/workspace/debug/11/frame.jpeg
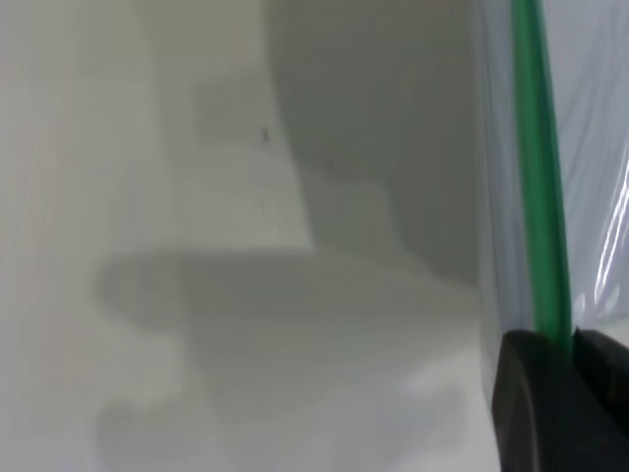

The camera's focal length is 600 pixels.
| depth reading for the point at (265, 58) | 10 inches |
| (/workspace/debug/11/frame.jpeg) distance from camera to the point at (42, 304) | 10 inches |
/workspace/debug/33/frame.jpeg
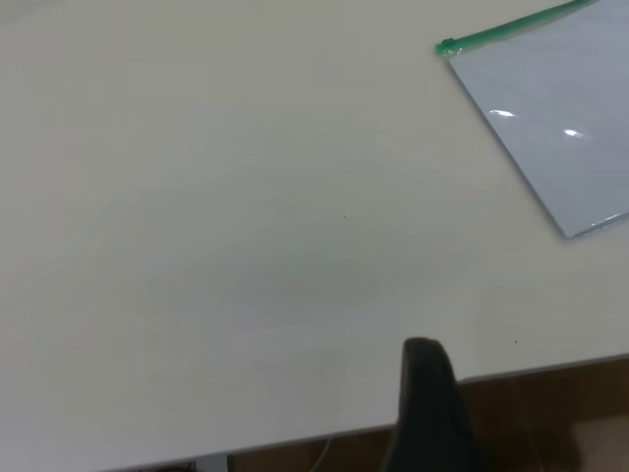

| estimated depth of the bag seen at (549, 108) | 22 inches |
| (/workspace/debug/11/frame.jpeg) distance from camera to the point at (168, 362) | 10 inches |
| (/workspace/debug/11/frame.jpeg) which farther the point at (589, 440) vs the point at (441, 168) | the point at (441, 168) |
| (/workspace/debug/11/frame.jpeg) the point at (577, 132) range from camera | 11 inches |
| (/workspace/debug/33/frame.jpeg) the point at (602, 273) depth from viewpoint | 20 inches |
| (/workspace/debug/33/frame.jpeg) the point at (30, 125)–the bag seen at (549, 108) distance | 19 inches |
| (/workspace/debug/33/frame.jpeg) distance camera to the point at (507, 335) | 19 inches |
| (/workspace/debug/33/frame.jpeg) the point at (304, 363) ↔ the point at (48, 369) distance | 8 inches |
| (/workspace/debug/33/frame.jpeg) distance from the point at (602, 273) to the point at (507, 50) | 10 inches |
